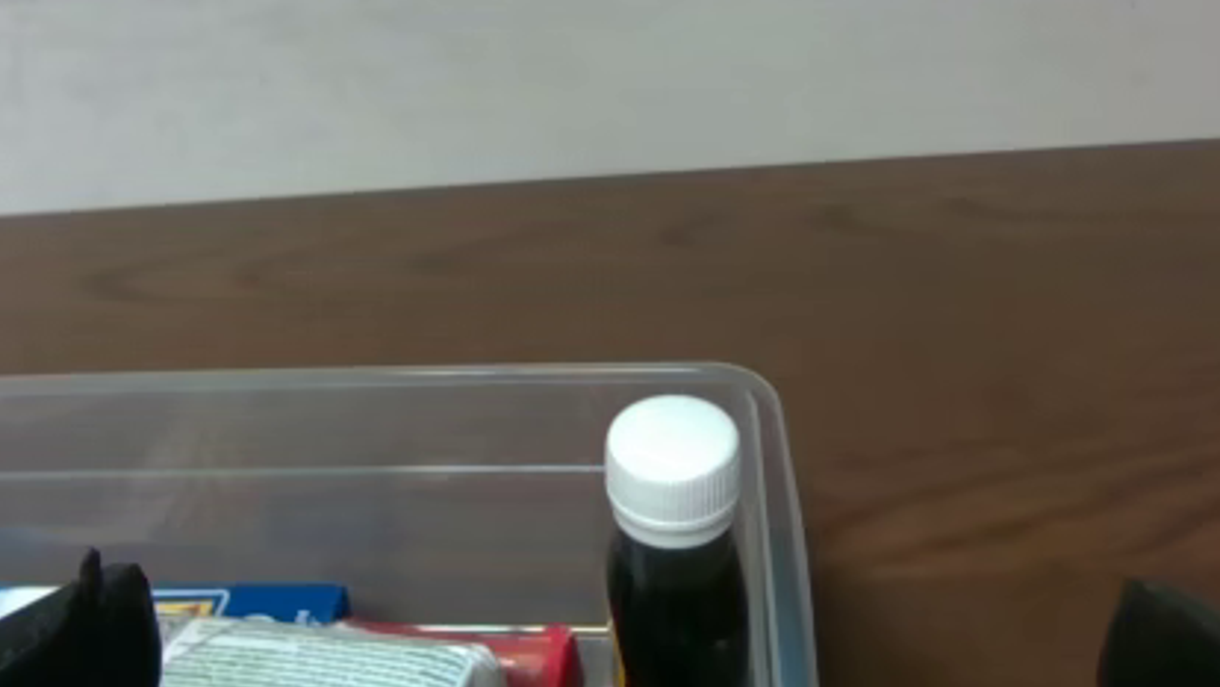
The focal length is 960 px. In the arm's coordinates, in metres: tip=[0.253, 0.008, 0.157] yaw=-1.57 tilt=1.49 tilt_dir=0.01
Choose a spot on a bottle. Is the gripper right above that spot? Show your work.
Bottle: pixel (676, 600)
Where the gripper would land: below the image
Gap right in the image ≈ 0.000 m
Gap up in the image ≈ 0.078 m
Image right, in the arm's axes = (cos(yaw), sin(yaw)) = (cos(-1.57), sin(-1.57)) = (0.001, -1.000)
Image up, in the arm's axes = (-sin(yaw), cos(yaw)) = (1.000, 0.001)
Move = gap right × image right + gap up × image up = 0.000 × (0.001, -1.000) + 0.078 × (1.000, 0.001) = (0.078, 0.000) m
Target = tip + move = (0.253, 0.008) + (0.078, 0.000) = (0.331, 0.008) m
Distance to move = √(0.078² + 0.000²) = 0.078 m
Lined up (within 0.02 m)? 0.078 ≥ 0.02, so no
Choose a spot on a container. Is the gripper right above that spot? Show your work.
Container: pixel (782, 543)
Where the gripper would land: below the image
Gap right in the image ≈ 0.023 m
Gap up in the image ≈ 0.078 m
Image right, in the arm's axes = (cos(yaw), sin(yaw)) = (cos(-1.57), sin(-1.57)) = (0.001, -1.000)
Image up, in the arm's axes = (-sin(yaw), cos(yaw)) = (1.000, 0.001)
Move = gap right × image right + gap up × image up = 0.023 × (0.001, -1.000) + 0.078 × (1.000, 0.001) = (0.078, -0.023) m
Target = tip + move = (0.253, 0.008) + (0.078, -0.023) = (0.331, -0.015) m
Distance to move = √(0.078² + (-0.023)²) = 0.081 m
Lined up (within 0.02 m)? 0.081 ≥ 0.02, so no
